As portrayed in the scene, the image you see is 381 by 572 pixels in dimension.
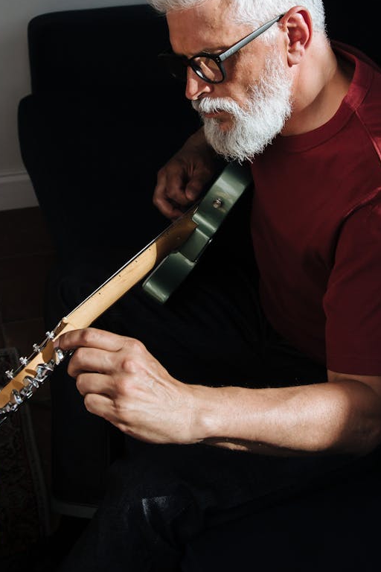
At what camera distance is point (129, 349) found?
3.71 ft

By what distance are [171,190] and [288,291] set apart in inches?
14.1

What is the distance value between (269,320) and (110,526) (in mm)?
511

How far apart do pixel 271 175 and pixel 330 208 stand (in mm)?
176

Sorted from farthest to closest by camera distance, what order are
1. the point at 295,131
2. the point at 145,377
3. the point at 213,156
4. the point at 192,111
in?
the point at 192,111 → the point at 213,156 → the point at 295,131 → the point at 145,377

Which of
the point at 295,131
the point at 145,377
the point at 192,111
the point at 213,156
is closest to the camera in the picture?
the point at 145,377

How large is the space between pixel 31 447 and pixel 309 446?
2.68ft

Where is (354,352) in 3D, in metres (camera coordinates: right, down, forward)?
(0.23, 0.09, 1.19)

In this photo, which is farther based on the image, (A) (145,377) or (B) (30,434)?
(B) (30,434)

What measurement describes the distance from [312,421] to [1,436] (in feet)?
2.93

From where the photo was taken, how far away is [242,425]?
116 cm

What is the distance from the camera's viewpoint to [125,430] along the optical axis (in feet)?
3.78

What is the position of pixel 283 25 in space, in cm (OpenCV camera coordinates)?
(14, -39, 121)

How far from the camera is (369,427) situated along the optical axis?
1201 mm

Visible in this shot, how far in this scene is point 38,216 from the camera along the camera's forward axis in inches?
97.2

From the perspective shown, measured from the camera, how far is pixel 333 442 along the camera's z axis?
119cm

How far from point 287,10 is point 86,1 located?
1.10 m

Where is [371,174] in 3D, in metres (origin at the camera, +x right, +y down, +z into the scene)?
(0.27, -0.17, 1.22)

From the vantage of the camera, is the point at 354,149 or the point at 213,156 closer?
the point at 354,149

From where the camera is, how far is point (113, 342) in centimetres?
114

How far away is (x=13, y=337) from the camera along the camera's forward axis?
2.08 m

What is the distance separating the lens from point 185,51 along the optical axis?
127 centimetres

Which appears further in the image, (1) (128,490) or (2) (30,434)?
(2) (30,434)
